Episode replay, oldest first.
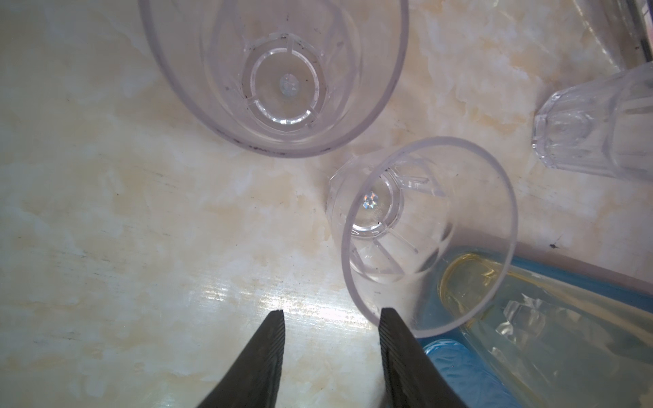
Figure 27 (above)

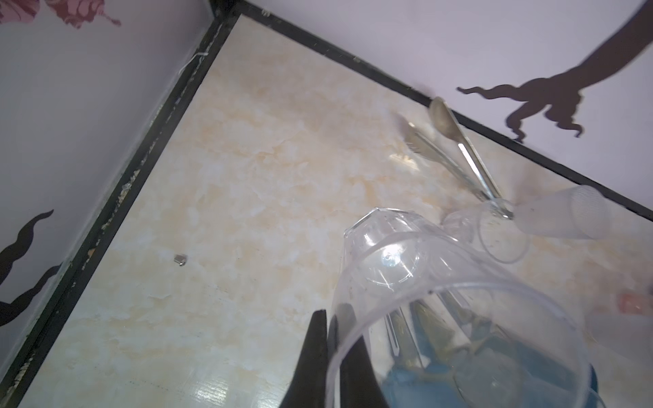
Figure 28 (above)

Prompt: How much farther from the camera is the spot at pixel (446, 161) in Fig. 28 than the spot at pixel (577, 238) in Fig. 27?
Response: 17 cm

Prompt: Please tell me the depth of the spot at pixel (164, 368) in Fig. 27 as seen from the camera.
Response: approximately 17 cm

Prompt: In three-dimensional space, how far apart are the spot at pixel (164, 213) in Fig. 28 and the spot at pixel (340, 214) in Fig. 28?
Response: approximately 25 cm

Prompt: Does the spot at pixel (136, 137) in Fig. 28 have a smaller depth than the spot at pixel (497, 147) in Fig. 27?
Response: no

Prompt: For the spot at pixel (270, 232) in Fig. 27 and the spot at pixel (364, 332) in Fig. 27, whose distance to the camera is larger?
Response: the spot at pixel (364, 332) in Fig. 27

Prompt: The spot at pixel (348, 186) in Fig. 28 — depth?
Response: approximately 36 cm

